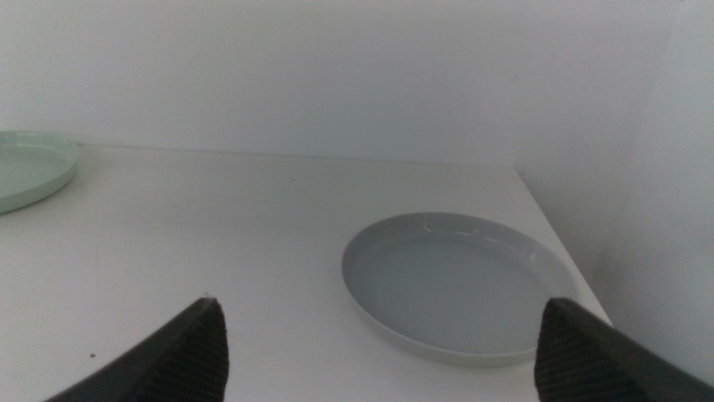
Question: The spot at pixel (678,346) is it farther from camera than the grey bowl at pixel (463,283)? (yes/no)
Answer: yes

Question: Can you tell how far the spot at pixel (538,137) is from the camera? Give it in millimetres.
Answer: Around 629 millimetres.

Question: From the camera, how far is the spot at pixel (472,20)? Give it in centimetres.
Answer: Close to 56 centimetres.

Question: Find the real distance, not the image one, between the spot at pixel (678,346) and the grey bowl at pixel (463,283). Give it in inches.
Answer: Around 11 inches, point to point.

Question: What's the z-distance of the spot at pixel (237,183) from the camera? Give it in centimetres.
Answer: The spot at pixel (237,183) sits about 55 centimetres away.

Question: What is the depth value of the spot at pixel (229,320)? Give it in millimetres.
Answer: I'd estimate 368 millimetres.

